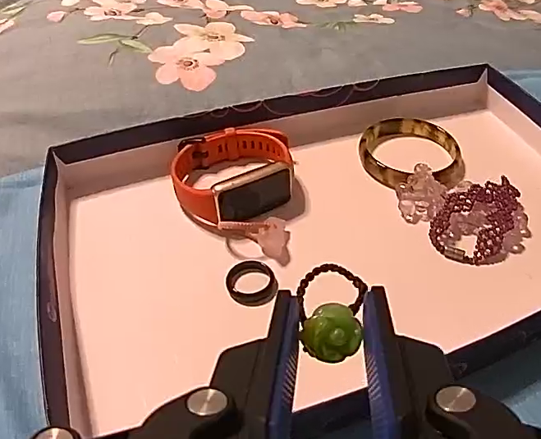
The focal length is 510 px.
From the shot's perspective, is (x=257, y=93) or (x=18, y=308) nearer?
(x=18, y=308)

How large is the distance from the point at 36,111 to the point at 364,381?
40.7 cm

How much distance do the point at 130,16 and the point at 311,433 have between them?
562 mm

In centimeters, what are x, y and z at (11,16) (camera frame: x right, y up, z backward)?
(-38.9, 28.4, -62.8)

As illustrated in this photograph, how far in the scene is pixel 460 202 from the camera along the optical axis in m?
0.25

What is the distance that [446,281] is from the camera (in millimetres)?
229

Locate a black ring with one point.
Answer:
(249,282)

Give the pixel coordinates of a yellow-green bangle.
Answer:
(410,154)

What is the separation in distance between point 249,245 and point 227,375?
0.511 ft

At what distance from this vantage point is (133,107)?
0.46 m

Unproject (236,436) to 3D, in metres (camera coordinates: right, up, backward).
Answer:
(-0.007, -0.037, -0.080)

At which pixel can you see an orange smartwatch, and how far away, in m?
(236, 185), 0.246 m

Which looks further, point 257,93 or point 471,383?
point 257,93

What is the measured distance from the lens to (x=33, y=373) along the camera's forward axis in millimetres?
198

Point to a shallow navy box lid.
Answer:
[49,269]

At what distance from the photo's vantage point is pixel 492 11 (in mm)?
718

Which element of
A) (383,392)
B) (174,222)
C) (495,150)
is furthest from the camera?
(495,150)

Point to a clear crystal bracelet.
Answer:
[419, 193]

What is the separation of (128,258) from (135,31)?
39.0 centimetres

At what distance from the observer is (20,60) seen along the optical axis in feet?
1.66

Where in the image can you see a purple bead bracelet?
[479, 217]

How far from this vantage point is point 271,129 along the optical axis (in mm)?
303

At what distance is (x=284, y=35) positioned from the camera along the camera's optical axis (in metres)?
0.58
